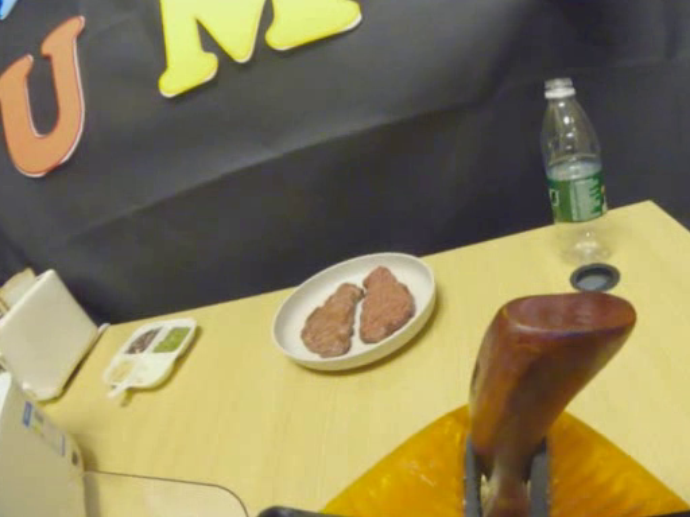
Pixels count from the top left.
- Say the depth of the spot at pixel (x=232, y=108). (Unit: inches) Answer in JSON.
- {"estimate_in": 25.7}
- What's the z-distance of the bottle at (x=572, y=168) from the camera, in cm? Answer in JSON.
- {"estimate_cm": 38.3}
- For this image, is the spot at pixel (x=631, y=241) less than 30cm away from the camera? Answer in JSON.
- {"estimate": false}
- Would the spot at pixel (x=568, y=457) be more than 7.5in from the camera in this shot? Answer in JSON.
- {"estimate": false}
